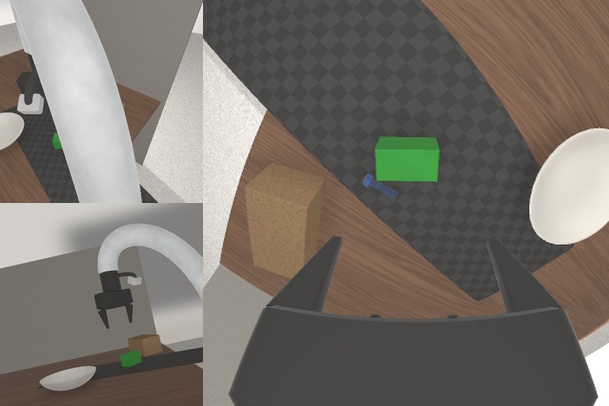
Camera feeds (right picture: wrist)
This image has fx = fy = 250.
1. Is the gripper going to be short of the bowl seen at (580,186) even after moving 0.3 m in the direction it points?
no
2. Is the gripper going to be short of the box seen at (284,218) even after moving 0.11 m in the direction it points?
no
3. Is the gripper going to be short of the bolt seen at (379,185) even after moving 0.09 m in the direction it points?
yes
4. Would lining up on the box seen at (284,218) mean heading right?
no
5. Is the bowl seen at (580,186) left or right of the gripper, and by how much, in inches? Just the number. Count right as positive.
+9.8
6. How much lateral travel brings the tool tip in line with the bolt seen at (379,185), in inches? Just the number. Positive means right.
-1.7
